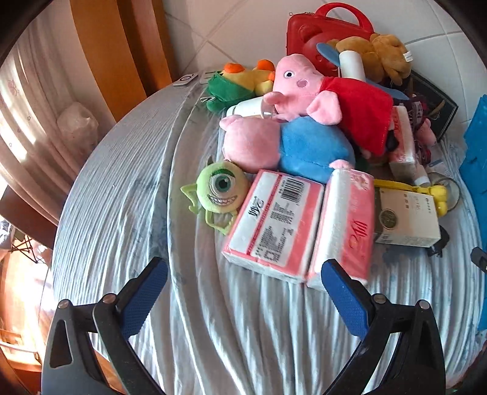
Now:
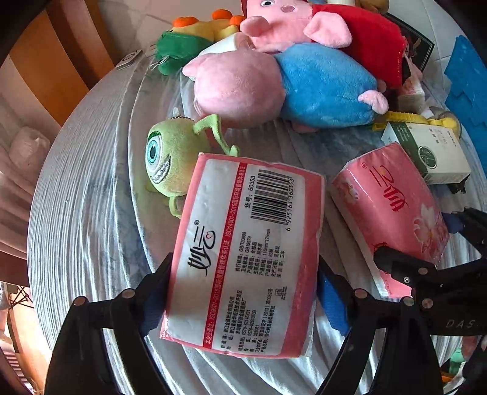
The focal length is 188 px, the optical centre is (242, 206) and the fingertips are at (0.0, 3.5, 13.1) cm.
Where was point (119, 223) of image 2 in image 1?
[154, 214]
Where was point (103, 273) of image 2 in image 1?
[130, 243]
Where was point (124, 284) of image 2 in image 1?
[144, 254]
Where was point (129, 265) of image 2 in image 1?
[152, 242]
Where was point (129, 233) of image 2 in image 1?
[158, 222]
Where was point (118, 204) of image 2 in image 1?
[156, 202]
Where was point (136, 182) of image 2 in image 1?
[173, 190]
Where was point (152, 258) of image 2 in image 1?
[171, 240]
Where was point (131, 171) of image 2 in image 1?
[171, 182]
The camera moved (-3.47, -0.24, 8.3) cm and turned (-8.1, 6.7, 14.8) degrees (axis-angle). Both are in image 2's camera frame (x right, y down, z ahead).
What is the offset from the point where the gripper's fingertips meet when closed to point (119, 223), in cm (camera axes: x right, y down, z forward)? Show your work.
Same point in image 1: (154, 214)
Lens distortion: too large to triangulate
Estimated depth ≈ 16.4 cm
Right of the camera ≈ -12.8 cm
Down from the camera ≈ 1.8 cm
From the fingertips = (right, down, depth) − fingertips = (-12.8, 1.8, 16.4) − (0.0, 3.5, 13.1) = (-12.8, -1.7, 3.3) cm
Would closing now pinch that exact spot? no
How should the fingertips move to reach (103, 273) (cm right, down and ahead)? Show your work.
Same point in image 1: (130, 243)
Lens distortion: too large to triangulate
Estimated depth ≈ 14.6 cm
Right of the camera ≈ -14.6 cm
Down from the camera ≈ 7.0 cm
From the fingertips = (right, down, depth) − fingertips = (-14.6, 7.0, 14.6) − (0.0, 3.5, 13.1) = (-14.6, 3.5, 1.5) cm
Would closing now pinch that exact spot? no
